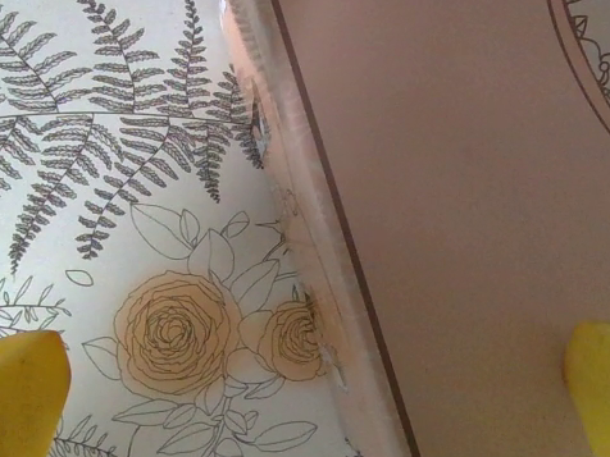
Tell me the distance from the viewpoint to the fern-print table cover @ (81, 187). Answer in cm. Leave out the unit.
16.6
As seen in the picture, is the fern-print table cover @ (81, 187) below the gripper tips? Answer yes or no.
No.
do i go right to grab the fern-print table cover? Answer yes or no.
No.
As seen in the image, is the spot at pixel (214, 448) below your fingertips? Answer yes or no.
Yes.
